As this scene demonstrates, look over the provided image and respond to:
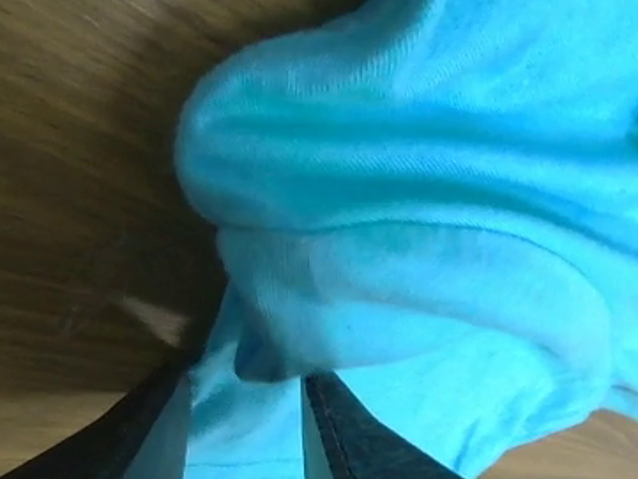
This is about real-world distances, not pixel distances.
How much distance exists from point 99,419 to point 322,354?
56 millimetres

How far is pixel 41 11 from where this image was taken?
0.088 m

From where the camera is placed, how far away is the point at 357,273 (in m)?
0.133

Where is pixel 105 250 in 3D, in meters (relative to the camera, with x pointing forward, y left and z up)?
(0.116, 0.037, -0.002)

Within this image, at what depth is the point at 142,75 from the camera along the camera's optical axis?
0.330 ft

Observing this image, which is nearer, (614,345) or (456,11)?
(456,11)

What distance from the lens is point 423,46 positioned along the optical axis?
0.339 ft

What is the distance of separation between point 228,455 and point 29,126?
10.4cm

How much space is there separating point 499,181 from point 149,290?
2.95 inches

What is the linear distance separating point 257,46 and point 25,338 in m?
0.065

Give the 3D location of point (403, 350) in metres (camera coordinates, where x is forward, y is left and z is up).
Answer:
(0.167, -0.020, -0.027)

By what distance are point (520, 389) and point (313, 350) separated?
0.361 ft

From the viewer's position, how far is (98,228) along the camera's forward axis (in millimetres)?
113

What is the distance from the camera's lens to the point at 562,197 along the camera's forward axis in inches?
6.38

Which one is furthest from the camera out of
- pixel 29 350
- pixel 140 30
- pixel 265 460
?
pixel 265 460

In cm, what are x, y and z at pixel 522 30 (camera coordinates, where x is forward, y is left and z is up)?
(11.4, -3.2, 3.2)

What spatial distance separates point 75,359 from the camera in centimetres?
12.9

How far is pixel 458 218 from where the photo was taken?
141 millimetres

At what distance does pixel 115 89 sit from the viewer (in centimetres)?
10.0

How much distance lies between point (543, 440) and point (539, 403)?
6.2 centimetres

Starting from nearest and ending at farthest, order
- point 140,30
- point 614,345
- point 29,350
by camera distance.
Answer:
point 140,30 → point 29,350 → point 614,345

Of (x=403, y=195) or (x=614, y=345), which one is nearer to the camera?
(x=403, y=195)

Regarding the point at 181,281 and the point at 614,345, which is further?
the point at 614,345
